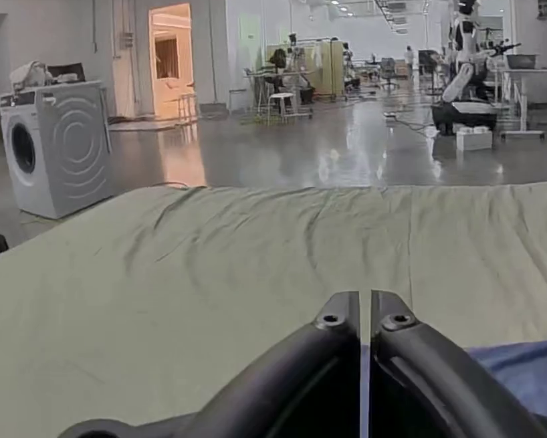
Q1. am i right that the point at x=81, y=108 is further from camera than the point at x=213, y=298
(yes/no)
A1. Yes

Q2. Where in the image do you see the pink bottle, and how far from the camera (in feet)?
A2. Not visible

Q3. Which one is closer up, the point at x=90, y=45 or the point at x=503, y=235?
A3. The point at x=503, y=235

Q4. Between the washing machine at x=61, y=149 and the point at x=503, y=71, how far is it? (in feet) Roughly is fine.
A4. 13 ft

